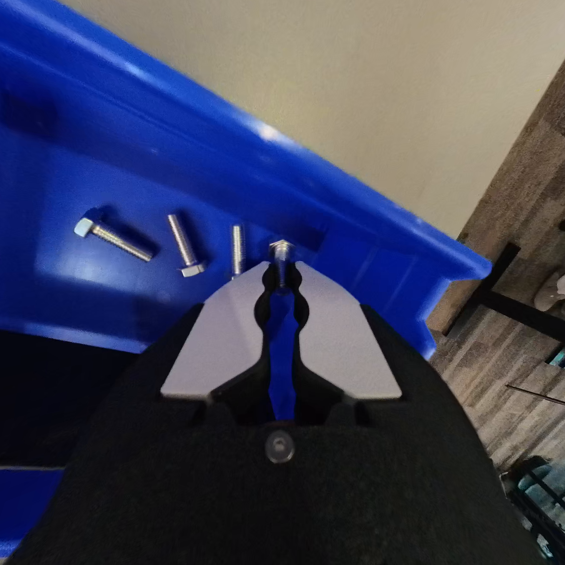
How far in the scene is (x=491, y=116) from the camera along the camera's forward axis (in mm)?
167

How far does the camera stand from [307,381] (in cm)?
7.0

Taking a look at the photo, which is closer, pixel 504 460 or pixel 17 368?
pixel 17 368

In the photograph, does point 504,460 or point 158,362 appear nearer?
point 158,362

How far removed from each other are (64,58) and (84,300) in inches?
5.56

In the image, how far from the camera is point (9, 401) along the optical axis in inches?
4.32

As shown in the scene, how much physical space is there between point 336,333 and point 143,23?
0.551ft

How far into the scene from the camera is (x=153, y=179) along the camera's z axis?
13.6 centimetres

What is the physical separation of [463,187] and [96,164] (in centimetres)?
24.8

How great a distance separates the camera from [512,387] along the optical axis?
66.60 inches

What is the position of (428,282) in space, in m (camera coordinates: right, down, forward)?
(0.060, 0.000, 0.098)

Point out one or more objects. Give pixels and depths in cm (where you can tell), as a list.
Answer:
- blue bin [214, 159]
- bolt [279, 259]: 13.6 cm

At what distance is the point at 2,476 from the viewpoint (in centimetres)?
17.8

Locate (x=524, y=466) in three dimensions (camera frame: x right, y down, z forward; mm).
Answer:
(2324, 1767, 2279)

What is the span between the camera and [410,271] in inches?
4.19

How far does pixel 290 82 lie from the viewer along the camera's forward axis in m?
0.14

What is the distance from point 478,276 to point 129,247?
16.6 centimetres

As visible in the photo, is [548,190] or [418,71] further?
[548,190]
